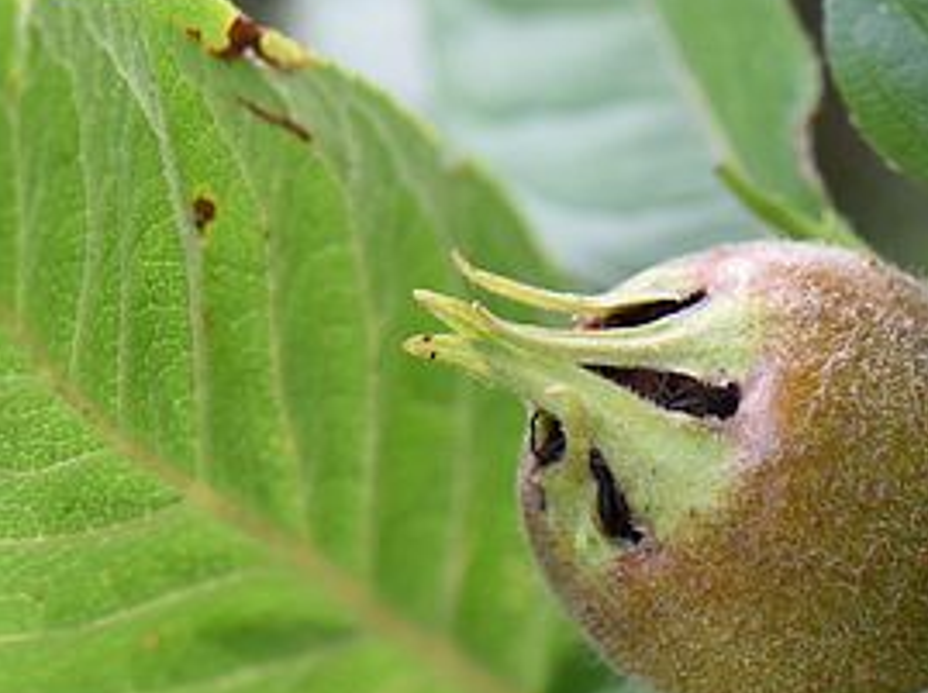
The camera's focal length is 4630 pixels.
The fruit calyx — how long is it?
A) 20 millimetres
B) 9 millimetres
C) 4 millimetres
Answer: A) 20 millimetres
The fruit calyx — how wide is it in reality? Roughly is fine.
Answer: 15 millimetres
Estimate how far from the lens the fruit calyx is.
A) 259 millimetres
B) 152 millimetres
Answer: A) 259 millimetres
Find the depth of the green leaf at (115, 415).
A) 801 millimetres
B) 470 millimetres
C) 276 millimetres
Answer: C) 276 millimetres
